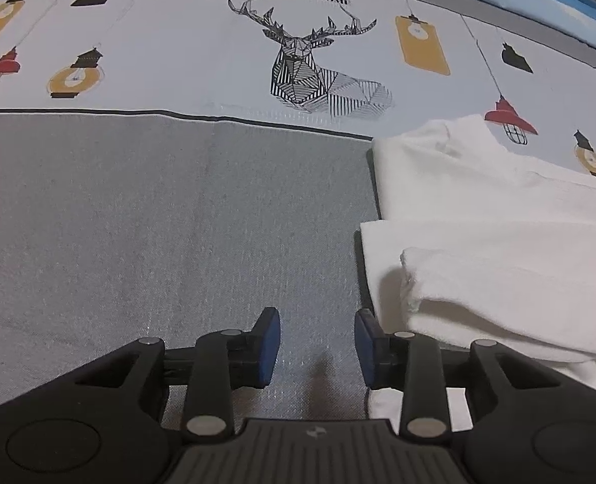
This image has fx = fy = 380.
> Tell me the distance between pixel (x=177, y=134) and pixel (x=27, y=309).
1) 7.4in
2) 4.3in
1
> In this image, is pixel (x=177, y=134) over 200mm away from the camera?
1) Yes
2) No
1
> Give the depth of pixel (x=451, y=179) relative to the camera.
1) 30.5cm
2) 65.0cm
1
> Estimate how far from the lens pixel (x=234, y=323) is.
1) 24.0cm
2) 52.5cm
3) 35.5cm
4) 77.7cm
1
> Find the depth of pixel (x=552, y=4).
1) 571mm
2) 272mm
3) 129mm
1
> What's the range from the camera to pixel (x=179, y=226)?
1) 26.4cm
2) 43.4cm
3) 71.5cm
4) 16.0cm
1
